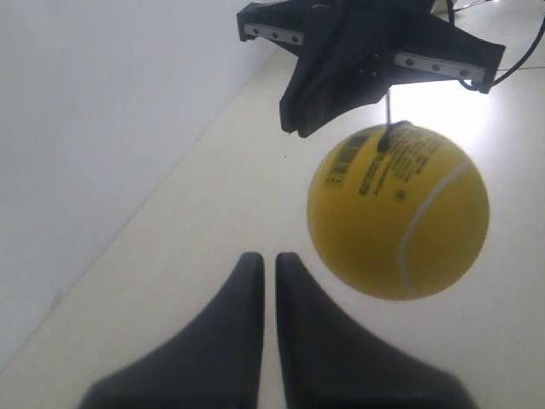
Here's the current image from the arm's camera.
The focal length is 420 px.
From this vantage point, how far off is the surface at column 156, row 326?

About 0.386 m.

Is the surface at column 487, row 157 further back in the scene than the surface at column 427, row 306? (Y/N)

Y.

Estimate the distance from the camera to the surface at column 521, row 304.

About 0.337 m.

What distance separates the surface at column 156, row 326 from the surface at column 427, row 306?

About 0.235 m.

Find the depth of the surface at column 206, row 32.

About 0.663 m.

distance camera the surface at column 109, row 193

About 0.488 m.

